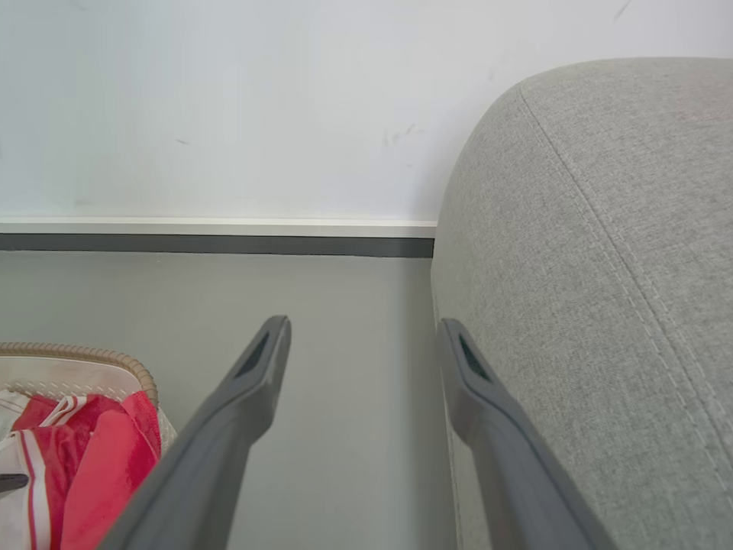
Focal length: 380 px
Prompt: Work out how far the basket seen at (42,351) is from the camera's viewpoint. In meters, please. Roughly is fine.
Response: 0.32 m

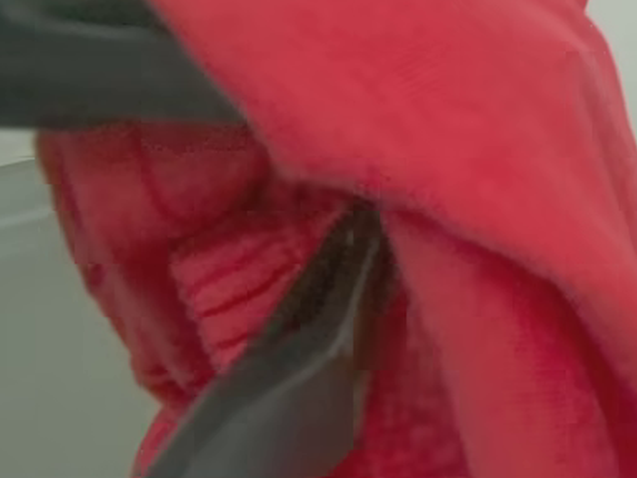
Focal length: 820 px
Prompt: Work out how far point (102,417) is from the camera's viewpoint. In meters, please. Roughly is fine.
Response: 0.74 m

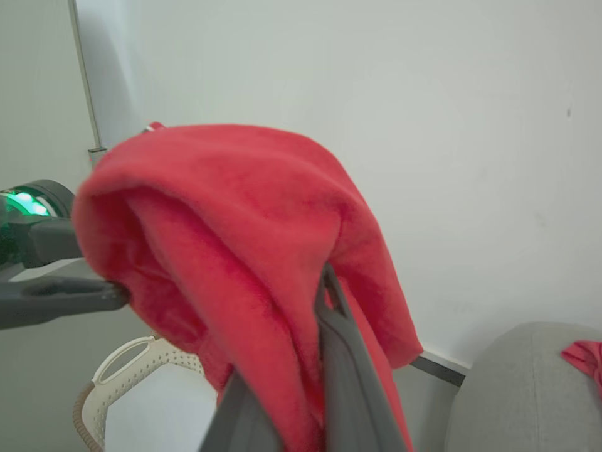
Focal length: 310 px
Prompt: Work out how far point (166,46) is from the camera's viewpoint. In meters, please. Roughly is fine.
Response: 0.78 m

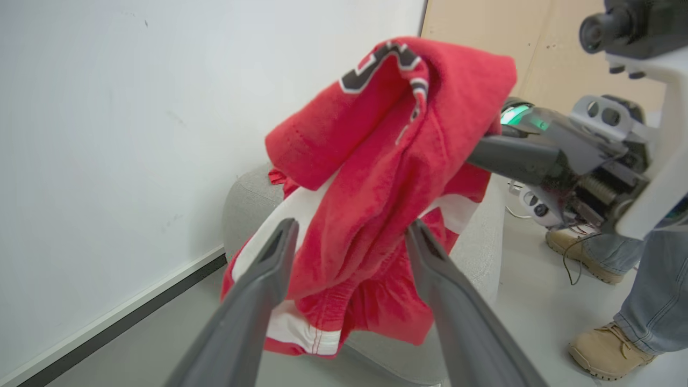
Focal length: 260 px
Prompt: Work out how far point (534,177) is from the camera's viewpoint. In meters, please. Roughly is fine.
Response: 0.14 m

